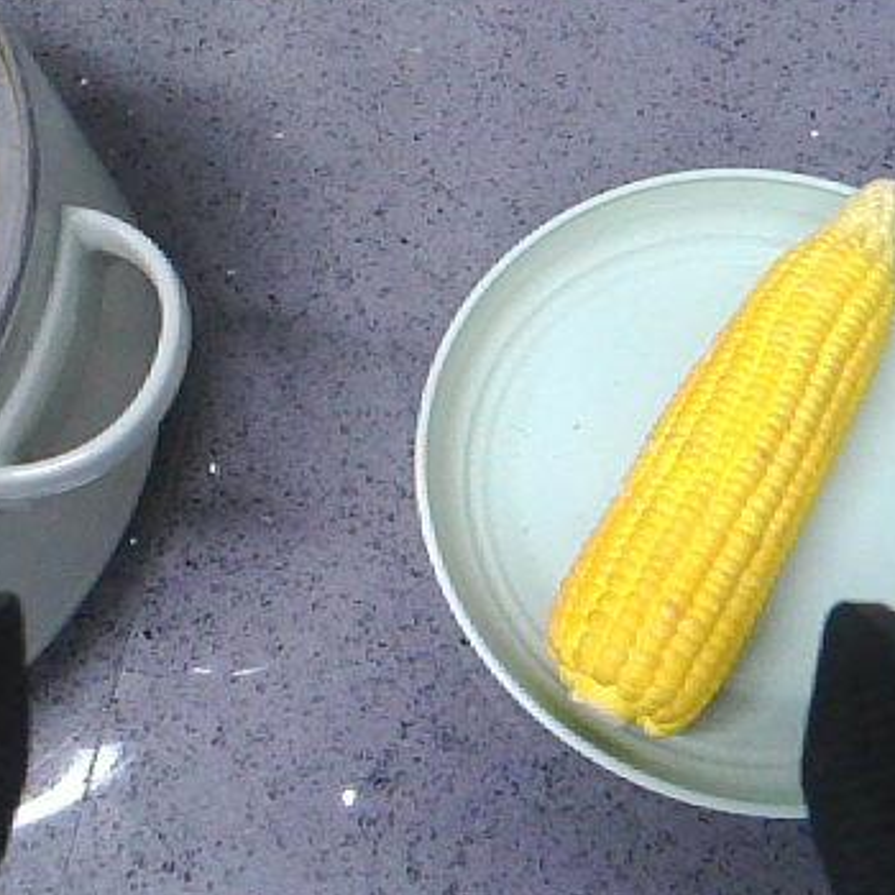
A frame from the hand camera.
### How far in front of the end effector tip, along its axis, is the corn at pixel column 666, row 591, in cm? Digits only.
19.2

### State whether the corn at pixel column 666, row 591 appears left or right of the gripper.
right

